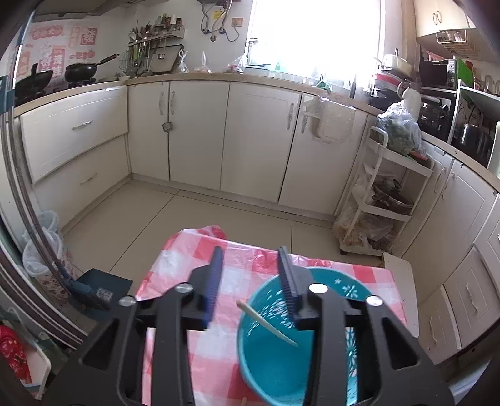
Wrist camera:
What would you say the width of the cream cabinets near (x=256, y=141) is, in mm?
362 millimeters
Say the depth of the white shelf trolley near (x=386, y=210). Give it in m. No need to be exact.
0.76 meters
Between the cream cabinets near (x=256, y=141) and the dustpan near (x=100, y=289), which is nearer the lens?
the dustpan
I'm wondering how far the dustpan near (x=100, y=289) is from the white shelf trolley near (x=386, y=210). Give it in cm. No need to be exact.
135 centimeters
